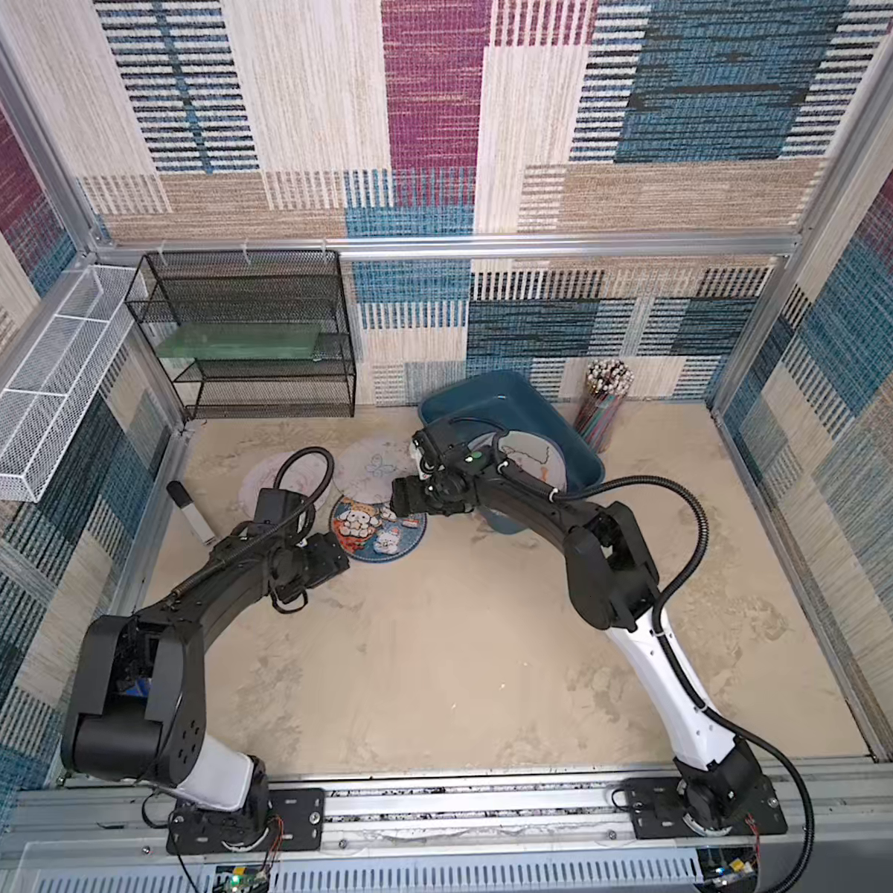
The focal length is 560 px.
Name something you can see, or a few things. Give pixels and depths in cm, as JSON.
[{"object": "green board on shelf", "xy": [193, 341], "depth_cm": 100.2}, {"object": "black wire shelf rack", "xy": [244, 338], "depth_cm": 102.7}, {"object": "cup of colored pencils", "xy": [609, 379], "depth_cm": 102.7}]
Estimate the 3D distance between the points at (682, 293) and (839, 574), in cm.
55.7
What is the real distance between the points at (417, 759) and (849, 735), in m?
0.632
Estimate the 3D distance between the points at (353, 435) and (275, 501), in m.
0.458
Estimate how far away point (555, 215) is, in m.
0.942
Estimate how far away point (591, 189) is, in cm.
90.7
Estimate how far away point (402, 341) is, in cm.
115.0
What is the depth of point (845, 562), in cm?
90.7
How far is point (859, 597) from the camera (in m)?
0.881
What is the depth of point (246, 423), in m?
1.207
